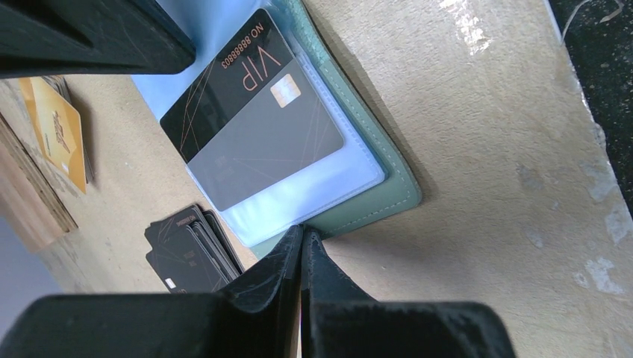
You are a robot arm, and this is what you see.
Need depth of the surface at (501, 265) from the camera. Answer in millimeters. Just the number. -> 111
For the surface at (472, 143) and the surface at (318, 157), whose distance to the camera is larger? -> surface at (318, 157)
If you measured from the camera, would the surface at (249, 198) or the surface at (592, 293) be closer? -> surface at (592, 293)
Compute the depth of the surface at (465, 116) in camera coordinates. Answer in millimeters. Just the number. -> 97
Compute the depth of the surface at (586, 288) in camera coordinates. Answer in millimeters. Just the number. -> 100
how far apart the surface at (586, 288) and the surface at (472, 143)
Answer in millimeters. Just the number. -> 58
